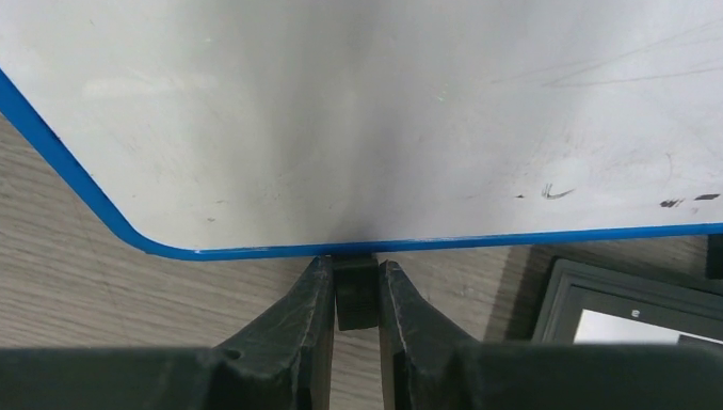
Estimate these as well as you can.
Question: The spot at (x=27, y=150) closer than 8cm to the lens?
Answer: no

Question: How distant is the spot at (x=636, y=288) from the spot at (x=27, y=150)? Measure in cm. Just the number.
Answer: 21.6

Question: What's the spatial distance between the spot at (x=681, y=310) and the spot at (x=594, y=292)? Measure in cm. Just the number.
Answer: 3.2

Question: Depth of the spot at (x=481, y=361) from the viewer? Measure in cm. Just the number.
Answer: 3.4

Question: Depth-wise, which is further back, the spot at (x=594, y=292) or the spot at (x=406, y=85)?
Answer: spot at (x=594, y=292)

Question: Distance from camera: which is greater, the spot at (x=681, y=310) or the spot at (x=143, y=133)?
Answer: spot at (x=681, y=310)

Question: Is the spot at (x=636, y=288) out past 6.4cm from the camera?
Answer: yes

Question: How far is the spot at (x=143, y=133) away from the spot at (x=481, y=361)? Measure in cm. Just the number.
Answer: 8.8

